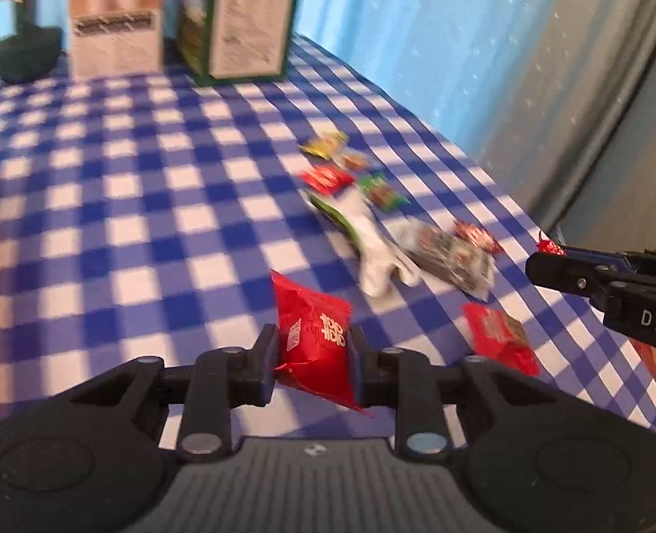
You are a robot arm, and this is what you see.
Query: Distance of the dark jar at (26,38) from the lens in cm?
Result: 34.5 cm
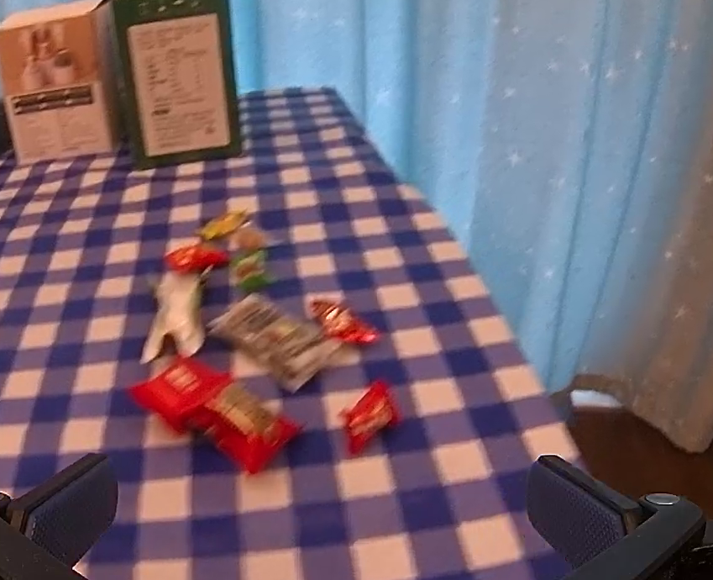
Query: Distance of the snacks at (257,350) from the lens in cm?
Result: 41.0 cm
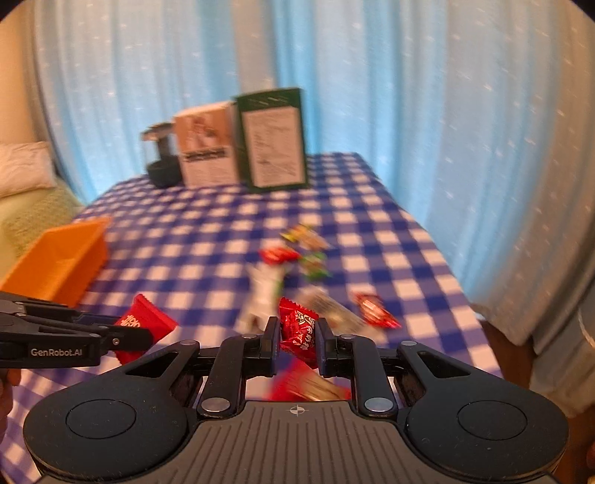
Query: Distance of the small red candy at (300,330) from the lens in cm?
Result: 13.2 cm
